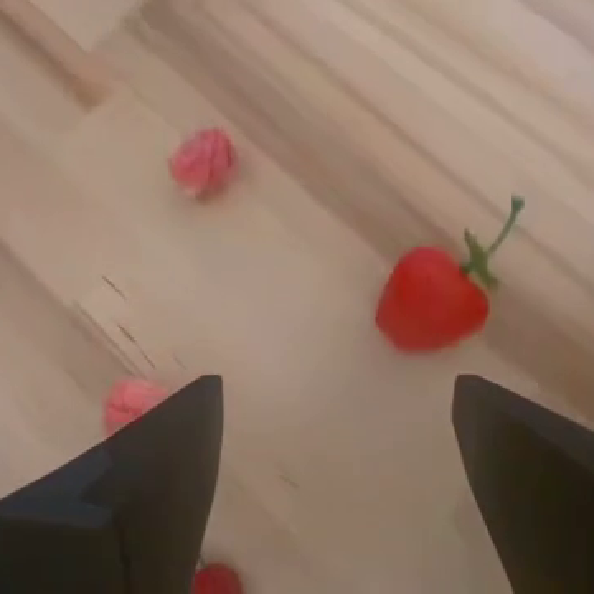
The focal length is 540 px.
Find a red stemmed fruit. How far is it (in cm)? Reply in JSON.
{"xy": [434, 297], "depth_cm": 20.2}
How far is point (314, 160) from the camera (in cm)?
24.6
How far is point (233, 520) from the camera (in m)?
0.215
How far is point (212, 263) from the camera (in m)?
0.238
